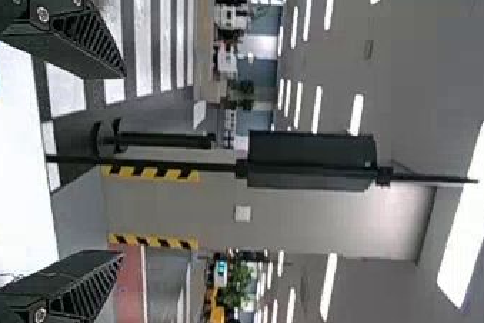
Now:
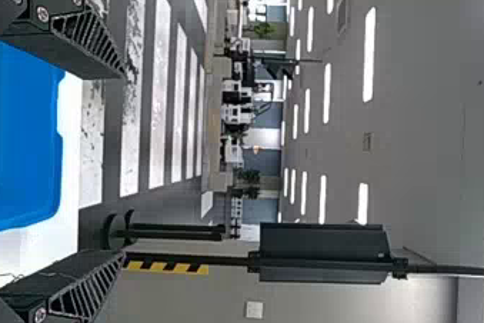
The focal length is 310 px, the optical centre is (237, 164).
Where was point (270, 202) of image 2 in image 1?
[264, 114]
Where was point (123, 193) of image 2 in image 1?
[109, 101]
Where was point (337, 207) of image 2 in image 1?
[330, 120]
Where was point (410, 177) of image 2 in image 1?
[408, 89]
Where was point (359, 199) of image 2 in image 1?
[352, 111]
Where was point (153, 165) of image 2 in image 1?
[140, 71]
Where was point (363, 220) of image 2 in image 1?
[354, 132]
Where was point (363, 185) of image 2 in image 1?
[358, 96]
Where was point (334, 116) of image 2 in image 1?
[336, 21]
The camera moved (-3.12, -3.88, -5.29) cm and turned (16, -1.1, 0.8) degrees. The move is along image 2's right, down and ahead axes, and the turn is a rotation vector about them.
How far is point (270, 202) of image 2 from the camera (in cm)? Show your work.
Same point in image 1: (264, 114)
Lens distortion: small
With the camera's turn undone = (264, 114) rotated by (-16, 1.1, -0.8) degrees = (270, 201)
Disparity in y = 201 - 202 = -1 px, too small to triangulate
Depth by eye ~ 1277.6 cm
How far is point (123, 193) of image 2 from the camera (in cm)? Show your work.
Same point in image 1: (109, 101)
Lens distortion: small
With the camera's turn undone = (109, 101) rotated by (-16, 1.1, -0.8) degrees = (118, 190)
Disparity in x = 118 - 123 = -5 px, too small to triangulate
Depth by eye ~ 269.8 cm
